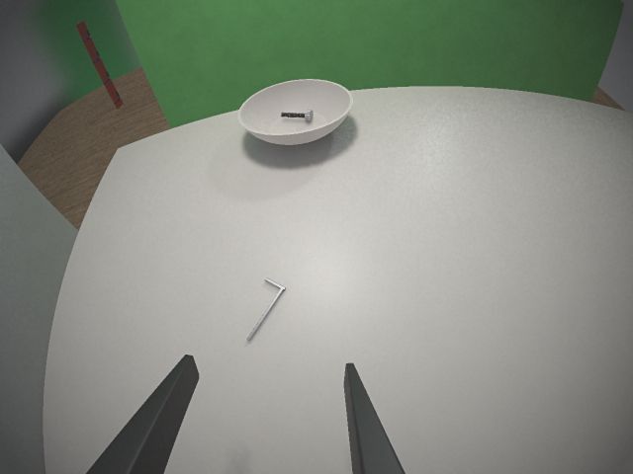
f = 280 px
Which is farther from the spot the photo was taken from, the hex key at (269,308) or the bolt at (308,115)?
The bolt.
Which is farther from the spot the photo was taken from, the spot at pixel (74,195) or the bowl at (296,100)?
The spot at pixel (74,195).
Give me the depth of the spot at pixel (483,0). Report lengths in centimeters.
36.7 centimeters.
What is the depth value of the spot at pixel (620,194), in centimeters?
20.5 centimeters.
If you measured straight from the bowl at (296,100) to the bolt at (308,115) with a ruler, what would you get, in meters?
0.047 meters.
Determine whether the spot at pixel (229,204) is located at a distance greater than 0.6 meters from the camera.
No.
